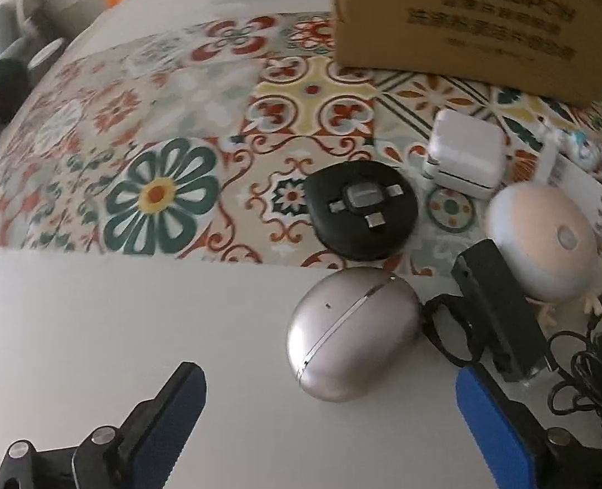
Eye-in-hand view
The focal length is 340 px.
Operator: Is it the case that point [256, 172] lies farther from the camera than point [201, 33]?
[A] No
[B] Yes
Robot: [A] No
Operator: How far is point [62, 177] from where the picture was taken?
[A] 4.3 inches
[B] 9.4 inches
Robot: [B] 9.4 inches
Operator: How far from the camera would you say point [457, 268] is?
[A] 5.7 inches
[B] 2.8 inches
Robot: [A] 5.7 inches
